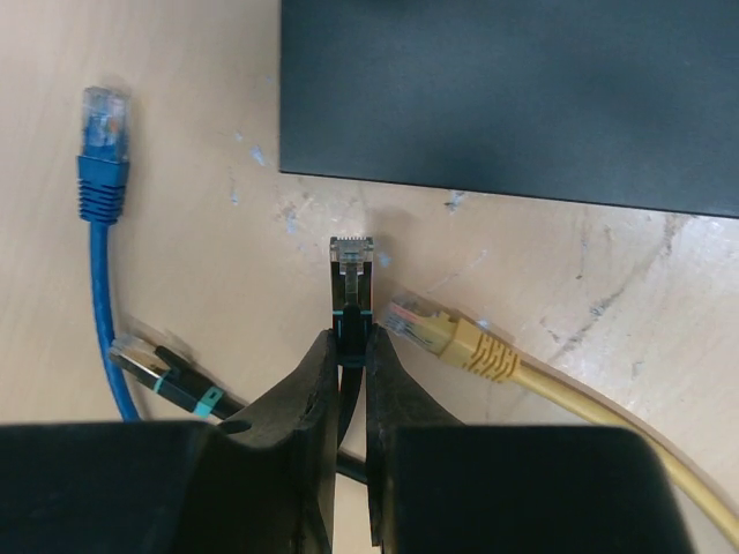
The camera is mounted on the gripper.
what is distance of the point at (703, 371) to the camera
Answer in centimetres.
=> 13.5 cm
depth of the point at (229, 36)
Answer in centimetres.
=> 13.4 cm
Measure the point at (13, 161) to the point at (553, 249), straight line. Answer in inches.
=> 7.4 in
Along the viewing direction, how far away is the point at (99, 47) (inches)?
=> 5.6 in
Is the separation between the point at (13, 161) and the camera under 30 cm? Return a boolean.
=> true
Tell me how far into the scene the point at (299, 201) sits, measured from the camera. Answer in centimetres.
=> 14.5 cm
